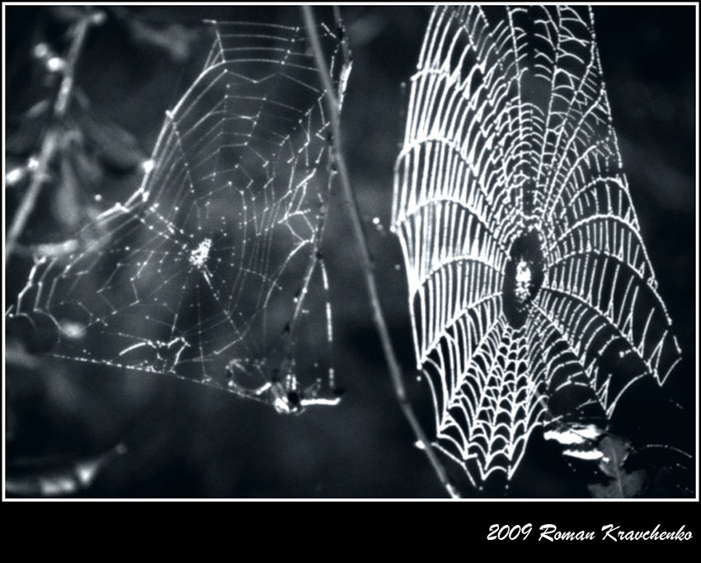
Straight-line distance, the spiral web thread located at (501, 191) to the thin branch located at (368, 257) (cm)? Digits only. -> 16.3
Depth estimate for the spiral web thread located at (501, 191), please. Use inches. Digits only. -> 24.9
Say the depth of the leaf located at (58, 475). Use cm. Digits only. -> 48.8
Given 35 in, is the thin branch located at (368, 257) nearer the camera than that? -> Yes
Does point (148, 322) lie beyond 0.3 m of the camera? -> Yes
